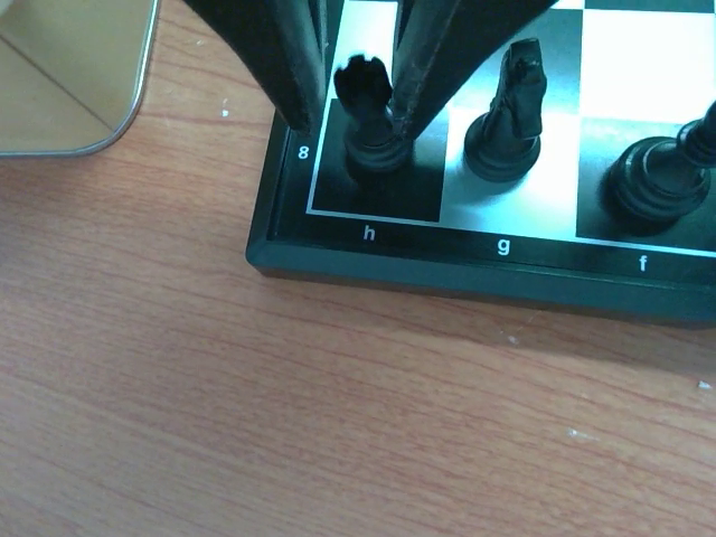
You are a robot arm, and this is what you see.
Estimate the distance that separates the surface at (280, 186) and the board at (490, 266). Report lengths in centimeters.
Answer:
5.6 centimeters
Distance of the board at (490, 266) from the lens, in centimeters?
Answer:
10.2 centimeters
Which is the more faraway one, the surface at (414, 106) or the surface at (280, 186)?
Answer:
the surface at (280, 186)
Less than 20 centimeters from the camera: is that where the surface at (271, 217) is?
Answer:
yes
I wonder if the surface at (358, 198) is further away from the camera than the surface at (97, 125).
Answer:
no
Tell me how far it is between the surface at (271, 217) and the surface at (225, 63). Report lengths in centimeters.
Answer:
6.6 centimeters
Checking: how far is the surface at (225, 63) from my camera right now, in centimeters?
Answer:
14.2 centimeters
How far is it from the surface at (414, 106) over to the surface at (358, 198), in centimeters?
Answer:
3.8 centimeters
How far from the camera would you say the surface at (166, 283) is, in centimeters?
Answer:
12.7 centimeters
